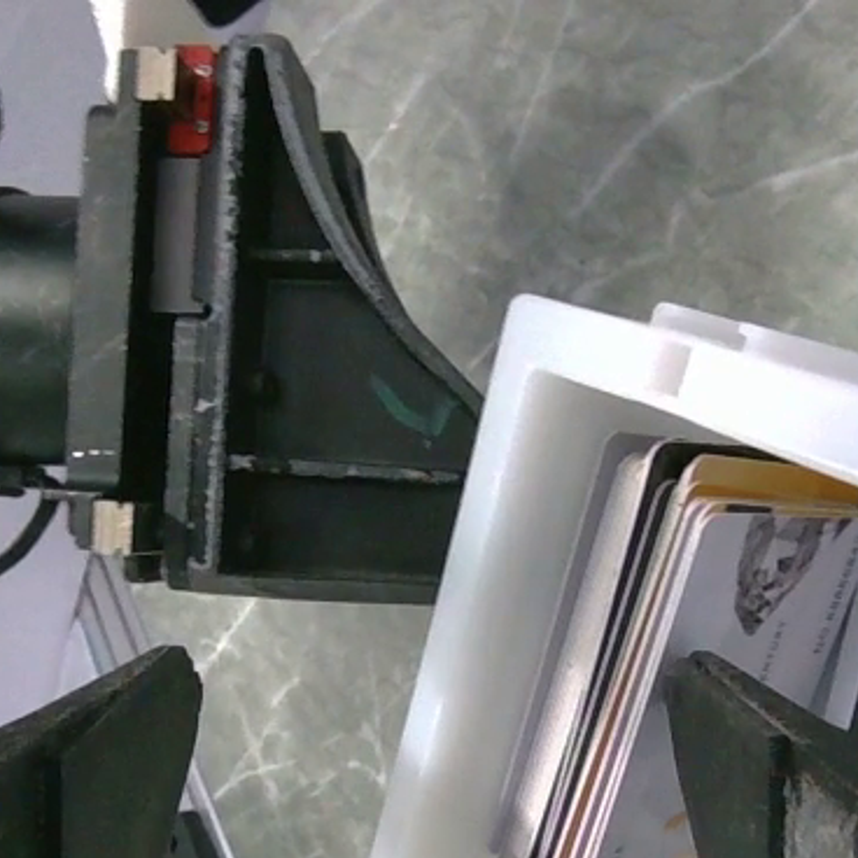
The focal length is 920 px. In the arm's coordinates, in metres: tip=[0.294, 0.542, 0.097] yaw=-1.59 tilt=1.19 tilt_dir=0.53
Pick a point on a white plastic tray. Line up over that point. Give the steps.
White plastic tray: at (462, 700)
Going straight down, the gripper lands at: (455, 656)
Error right in the image ≈ -0.002 m
Error up in the image ≈ -0.007 m
Image right, in the arm's axes = (cos(yaw), sin(yaw)) = (cos(-1.59), sin(-1.59)) = (-0.019, -1.000)
Image up, in the arm's axes = (-sin(yaw), cos(yaw)) = (1.000, -0.019)
Move = error right · image right + error up · image up = -0.002 · (-0.019, -1.000) + (-0.007) · (1.000, -0.019) = (-0.007, 0.002) m
Target = tip + move = (0.294, 0.542) + (-0.007, 0.002) = (0.287, 0.544) m
Distance to move = √((-0.007)² + 0.002²) = 0.007 m
Lined up to begin with (within 0.02 m)? 0.007 < 0.02, so yes
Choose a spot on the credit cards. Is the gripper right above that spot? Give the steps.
Credit cards: at (637, 677)
Going straight down, the gripper lands at: (455, 656)
Error right in the image ≈ 0.026 m
Error up in the image ≈ -0.002 m
Image right, in the arm's axes = (cos(yaw), sin(yaw)) = (cos(-1.59), sin(-1.59)) = (-0.019, -1.000)
Image up, in the arm's axes = (-sin(yaw), cos(yaw)) = (1.000, -0.019)
Move = error right · image right + error up · image up = 0.026 · (-0.019, -1.000) + (-0.002) · (1.000, -0.019) = (-0.002, -0.026) m
Target = tip + move = (0.294, 0.542) + (-0.002, -0.026) = (0.292, 0.516) m
Distance to move = √((-0.002)² + (-0.026)²) = 0.026 m
Lined up (within 0.02 m)? 0.026 ≥ 0.02, so no
